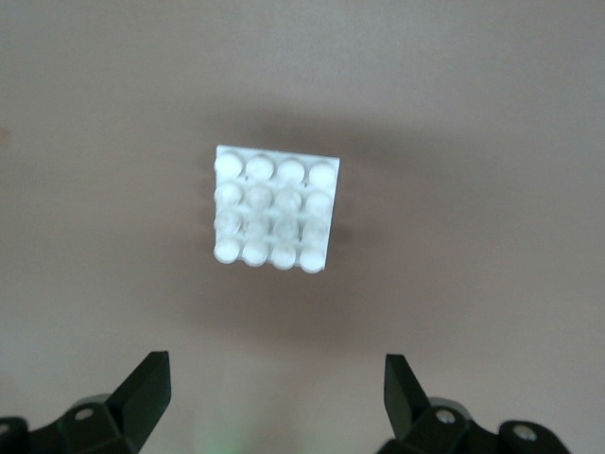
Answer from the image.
[request] Along the viewing direction, how far away is the point at (102, 112)?
[reply] 37.5 cm
[request] Along the viewing direction, how far away is the point at (71, 114)?
[reply] 37.8 cm
[request] Tell me the distance from the camera to the point at (517, 38).
[reply] 32.7 cm
[request] The point at (343, 164) and the point at (400, 379): distance?
[reply] 28.4 cm
[request] Tell me if the point at (400, 379) is farther away than the point at (26, 281). Return a boolean.
[reply] False
[request] Quick one: depth of the point at (343, 164)?
[reply] 38.3 cm
[request] How much distance lies between the point at (71, 114) and the point at (517, 38), point to point?
[reply] 44.2 cm
[request] From this vantage point, how far off is the point at (461, 201)?
[reply] 39.0 cm
